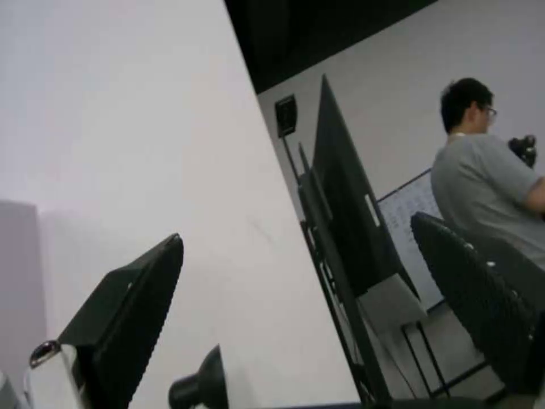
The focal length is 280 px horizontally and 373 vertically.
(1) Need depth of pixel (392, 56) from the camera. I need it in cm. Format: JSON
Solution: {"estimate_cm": 351.4}
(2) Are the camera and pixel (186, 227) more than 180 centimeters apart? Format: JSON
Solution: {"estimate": false}
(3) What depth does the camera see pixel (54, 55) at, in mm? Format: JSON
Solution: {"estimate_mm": 1169}
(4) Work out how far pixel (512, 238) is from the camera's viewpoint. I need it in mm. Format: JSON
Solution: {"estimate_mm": 1161}
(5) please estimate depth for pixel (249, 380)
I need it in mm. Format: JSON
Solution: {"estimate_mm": 812}
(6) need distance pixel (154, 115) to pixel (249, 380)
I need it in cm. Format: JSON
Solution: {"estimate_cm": 79.8}
